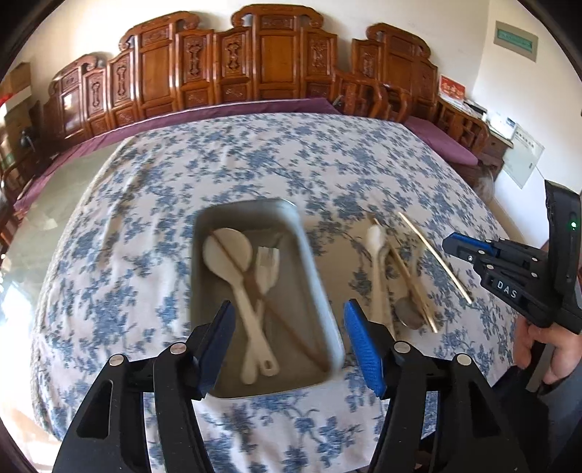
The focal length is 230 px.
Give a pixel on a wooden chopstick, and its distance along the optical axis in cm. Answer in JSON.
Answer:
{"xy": [284, 320], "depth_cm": 22.7}

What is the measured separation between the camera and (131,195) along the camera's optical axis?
35.1 cm

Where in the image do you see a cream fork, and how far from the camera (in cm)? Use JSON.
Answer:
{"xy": [268, 266], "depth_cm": 25.6}

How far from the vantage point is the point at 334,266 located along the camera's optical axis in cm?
27.8

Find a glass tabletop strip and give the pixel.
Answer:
(43,218)

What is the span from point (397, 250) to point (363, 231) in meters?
0.059

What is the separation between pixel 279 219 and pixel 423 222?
258 millimetres

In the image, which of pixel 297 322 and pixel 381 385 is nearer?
pixel 381 385

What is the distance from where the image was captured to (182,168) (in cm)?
41.0

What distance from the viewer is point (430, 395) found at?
16.8 cm

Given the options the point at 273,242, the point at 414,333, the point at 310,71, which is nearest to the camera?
the point at 414,333

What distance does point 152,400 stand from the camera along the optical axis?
151 millimetres

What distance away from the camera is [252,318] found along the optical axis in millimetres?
205

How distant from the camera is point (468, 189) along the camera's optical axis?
1.507 feet

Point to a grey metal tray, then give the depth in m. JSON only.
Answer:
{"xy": [309, 262], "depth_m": 0.227}

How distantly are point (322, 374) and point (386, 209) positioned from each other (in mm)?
283

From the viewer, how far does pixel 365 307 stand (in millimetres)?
244

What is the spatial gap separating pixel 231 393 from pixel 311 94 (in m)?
1.405

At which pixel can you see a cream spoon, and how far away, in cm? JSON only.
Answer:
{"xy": [233, 262], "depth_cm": 25.1}

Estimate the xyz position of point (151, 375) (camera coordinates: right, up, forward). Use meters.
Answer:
(-0.054, -0.052, 0.061)

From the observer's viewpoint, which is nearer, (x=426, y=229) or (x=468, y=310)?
(x=468, y=310)

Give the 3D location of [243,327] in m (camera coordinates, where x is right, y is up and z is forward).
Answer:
(-0.050, -0.095, 0.218)

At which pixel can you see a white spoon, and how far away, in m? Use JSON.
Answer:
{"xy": [377, 255], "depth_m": 0.272}
